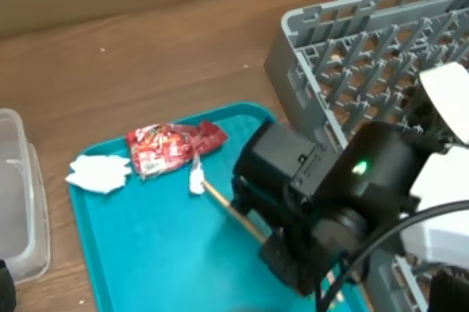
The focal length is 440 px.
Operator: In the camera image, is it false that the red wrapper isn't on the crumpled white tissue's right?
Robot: yes
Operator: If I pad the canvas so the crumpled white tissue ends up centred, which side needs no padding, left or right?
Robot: right
